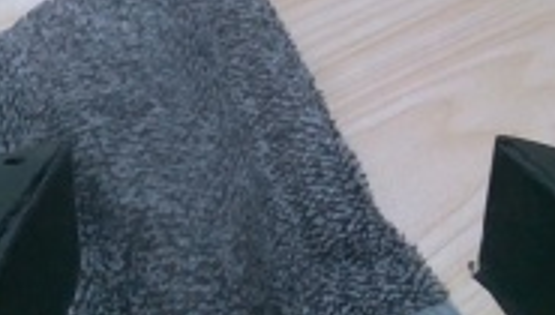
is the spot at (385, 97) nearer to camera compared to the folded grey towel at (184, 232)
(A) Yes
(B) No
B
what is distance of the spot at (409, 34) to the camera
(A) 23.4cm
(B) 35.7cm
A
What's the camera depth reading for the spot at (232, 223)?
(A) 14.4cm
(B) 3.9cm
(C) 27.7cm
(D) 7.5cm
A
Looking at this photo, what's the depth of the spot at (178, 244)?
(A) 13.7cm
(B) 27.5cm
A
How far away does the spot at (187, 157) sit from the point where this was shot?
(A) 15.0cm
(B) 28.7cm
(C) 54.8cm
A
Tell me: the spot at (190, 181) or the spot at (226, 22), which is nearer the camera?
(A) the spot at (226, 22)
(B) the spot at (190, 181)
B
